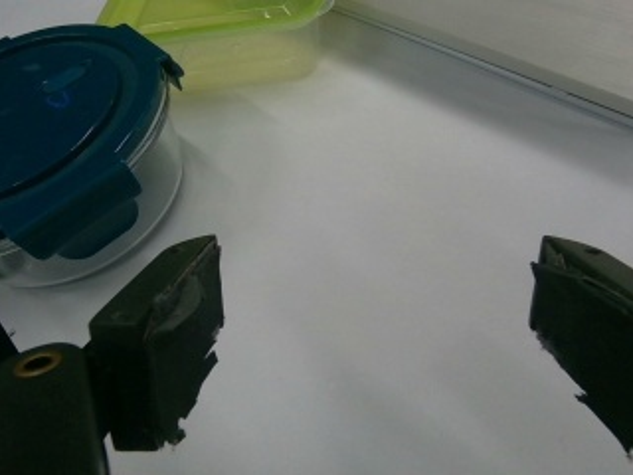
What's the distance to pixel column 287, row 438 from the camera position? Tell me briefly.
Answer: It's about 174 mm away.
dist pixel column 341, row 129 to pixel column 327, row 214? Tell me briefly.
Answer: About 65 mm.
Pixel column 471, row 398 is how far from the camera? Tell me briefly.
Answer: I'd say 170 mm.
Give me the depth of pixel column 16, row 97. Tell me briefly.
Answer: Around 213 mm.
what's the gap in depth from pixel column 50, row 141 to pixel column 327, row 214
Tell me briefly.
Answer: Depth difference is 40 mm.
